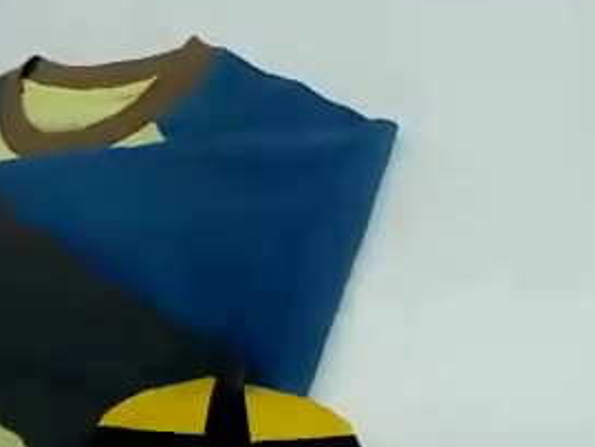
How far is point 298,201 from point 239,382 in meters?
0.064

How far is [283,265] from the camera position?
14.9cm

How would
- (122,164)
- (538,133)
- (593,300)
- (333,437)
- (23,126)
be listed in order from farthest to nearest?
1. (23,126)
2. (122,164)
3. (538,133)
4. (593,300)
5. (333,437)

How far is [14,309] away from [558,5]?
28.5cm

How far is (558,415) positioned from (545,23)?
0.554ft

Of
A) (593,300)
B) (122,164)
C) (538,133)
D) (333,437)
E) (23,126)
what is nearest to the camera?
(333,437)

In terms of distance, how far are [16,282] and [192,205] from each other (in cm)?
8.2

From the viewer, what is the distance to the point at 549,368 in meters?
0.124

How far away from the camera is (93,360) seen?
0.460 feet

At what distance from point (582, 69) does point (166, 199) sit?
187 millimetres

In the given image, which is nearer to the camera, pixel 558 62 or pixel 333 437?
pixel 333 437

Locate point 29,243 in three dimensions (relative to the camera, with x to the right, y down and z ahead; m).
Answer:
(-0.112, 0.011, 0.174)

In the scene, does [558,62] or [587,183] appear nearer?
[587,183]

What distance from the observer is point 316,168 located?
163 mm

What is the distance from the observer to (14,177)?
199 mm

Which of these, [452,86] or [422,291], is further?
[452,86]

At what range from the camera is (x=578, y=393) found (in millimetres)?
118

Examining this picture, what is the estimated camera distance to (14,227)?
0.590 feet

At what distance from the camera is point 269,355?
136 millimetres

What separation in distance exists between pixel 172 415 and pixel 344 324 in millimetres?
67

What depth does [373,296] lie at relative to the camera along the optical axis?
5.79 inches

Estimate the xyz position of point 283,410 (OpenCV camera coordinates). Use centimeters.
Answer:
(-0.2, 4.2, 9.9)

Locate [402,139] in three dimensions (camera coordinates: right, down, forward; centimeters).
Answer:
(4.0, -3.1, 17.2)
